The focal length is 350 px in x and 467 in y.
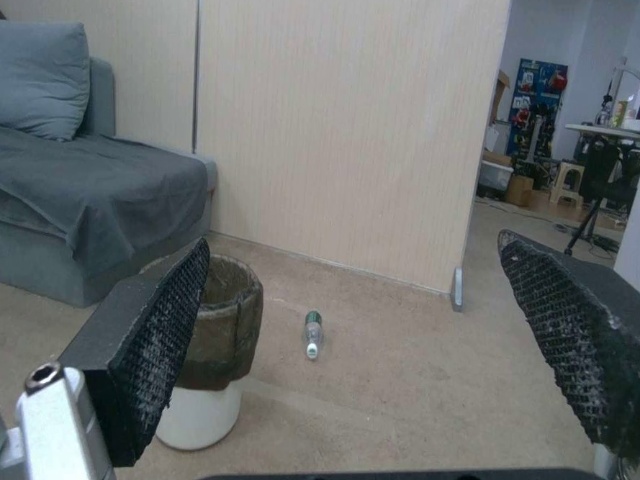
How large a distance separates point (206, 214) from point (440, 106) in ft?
3.709

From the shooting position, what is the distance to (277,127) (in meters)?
1.614

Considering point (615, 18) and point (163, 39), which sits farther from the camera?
point (615, 18)

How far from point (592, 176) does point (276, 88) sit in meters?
2.161

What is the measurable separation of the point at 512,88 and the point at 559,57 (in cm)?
84.5

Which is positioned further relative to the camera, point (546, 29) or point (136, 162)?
point (546, 29)

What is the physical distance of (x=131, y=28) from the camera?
5.493ft

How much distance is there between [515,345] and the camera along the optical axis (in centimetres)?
131.4

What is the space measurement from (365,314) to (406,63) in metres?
0.783

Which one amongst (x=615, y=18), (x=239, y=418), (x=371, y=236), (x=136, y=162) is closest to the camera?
(x=239, y=418)

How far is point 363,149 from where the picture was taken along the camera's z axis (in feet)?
5.068

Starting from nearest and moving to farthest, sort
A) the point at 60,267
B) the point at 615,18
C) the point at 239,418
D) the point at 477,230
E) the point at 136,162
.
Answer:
the point at 239,418 < the point at 60,267 < the point at 136,162 < the point at 477,230 < the point at 615,18

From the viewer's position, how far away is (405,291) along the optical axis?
5.079 ft

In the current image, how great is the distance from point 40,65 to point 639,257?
2.556m

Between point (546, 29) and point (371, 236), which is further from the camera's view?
point (546, 29)

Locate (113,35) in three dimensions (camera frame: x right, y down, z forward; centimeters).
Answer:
(-99.3, -73.9, 170.1)

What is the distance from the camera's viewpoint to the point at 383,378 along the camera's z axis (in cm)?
102.4

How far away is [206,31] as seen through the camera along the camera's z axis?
5.238 ft

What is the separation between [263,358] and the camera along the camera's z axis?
1.022 m

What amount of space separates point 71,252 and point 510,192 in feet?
12.931

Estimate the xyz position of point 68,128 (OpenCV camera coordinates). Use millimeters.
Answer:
(-1056, -353, 1491)

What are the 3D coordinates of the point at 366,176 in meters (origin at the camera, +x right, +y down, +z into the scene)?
(0.209, -0.210, 1.566)

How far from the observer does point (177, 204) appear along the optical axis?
1.376 metres
